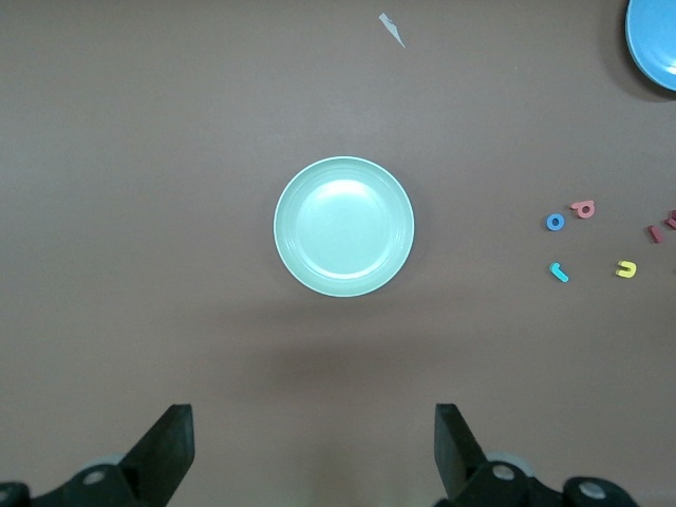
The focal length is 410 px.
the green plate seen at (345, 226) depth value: 23 inches
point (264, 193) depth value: 23 inches
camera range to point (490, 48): 22 inches
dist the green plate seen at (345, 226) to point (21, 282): 20 inches
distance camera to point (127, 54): 22 inches
